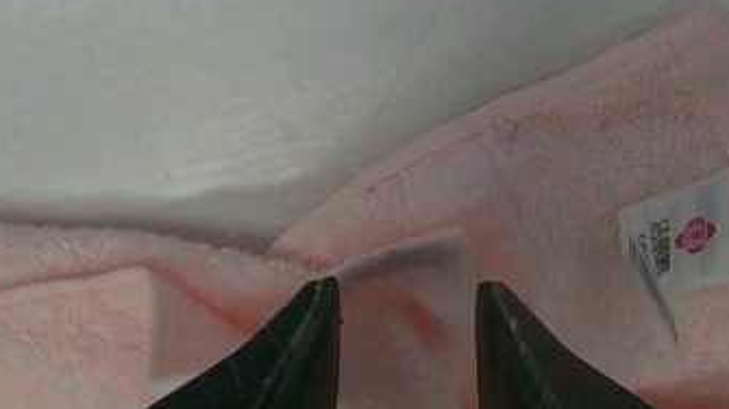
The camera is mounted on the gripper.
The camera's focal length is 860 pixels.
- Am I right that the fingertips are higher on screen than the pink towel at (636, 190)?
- No.
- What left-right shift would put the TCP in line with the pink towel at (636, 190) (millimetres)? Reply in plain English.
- Taken left-right from the claw, the pink towel at (636, 190) is located 52 mm to the right.
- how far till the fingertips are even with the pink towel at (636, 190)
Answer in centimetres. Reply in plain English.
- Ignoring sideways offset, the pink towel at (636, 190) is ahead of the fingertips along the gripper's pointing direction by 4.4 cm.
